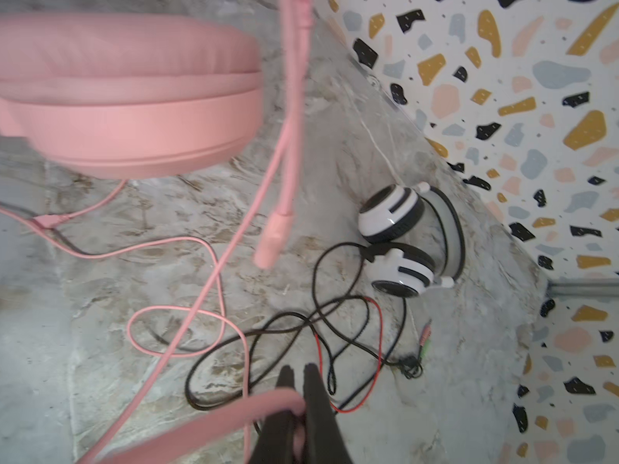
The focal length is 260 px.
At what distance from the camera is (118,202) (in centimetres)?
31.9

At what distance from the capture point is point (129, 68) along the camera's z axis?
0.084 metres

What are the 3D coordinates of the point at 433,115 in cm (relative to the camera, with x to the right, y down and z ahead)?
(24.6, -21.9, 53.3)

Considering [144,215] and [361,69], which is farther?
[361,69]

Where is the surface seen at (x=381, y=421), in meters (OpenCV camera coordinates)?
(0.109, 0.271, 0.406)

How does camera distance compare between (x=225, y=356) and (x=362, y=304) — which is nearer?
(x=225, y=356)

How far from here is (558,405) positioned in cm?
52.5

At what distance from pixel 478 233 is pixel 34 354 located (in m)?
0.720

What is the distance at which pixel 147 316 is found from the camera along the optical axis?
312 mm

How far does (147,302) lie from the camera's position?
314 mm

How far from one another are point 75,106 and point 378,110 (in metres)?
0.507

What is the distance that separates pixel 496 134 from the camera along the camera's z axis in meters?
0.491

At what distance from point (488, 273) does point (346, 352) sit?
354 millimetres

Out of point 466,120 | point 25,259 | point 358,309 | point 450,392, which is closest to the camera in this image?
point 25,259

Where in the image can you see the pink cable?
(195,425)

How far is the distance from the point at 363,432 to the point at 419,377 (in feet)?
0.386

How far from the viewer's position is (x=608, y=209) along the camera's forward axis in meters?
0.478

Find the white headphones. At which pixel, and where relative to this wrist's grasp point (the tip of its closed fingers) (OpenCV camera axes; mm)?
(396,217), offset (124, -69, 271)

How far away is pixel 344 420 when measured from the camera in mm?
385
